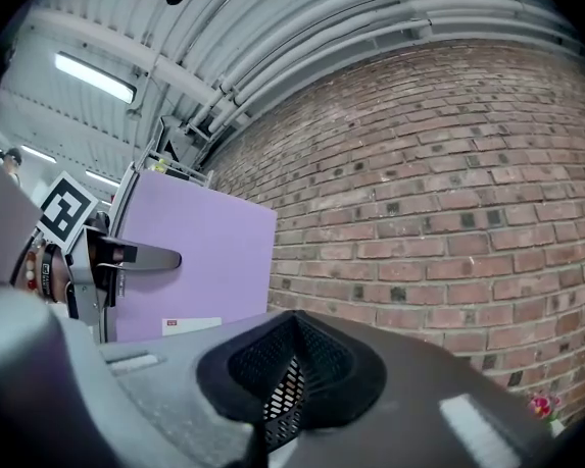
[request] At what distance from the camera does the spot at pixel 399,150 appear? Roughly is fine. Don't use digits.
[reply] Four hundred nineteen millimetres.
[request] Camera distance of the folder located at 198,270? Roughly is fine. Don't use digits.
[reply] Two hundred ten millimetres.
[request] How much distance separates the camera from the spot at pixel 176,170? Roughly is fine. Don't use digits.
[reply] Six hundred forty-five millimetres.
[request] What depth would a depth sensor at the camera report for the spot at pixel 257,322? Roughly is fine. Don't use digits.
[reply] Ninety-one millimetres.
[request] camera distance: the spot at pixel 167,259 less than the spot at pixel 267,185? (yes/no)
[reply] Yes.
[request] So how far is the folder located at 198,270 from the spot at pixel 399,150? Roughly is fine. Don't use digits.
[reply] Six hundred forty-one millimetres.
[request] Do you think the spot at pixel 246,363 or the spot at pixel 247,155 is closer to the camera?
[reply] The spot at pixel 246,363.
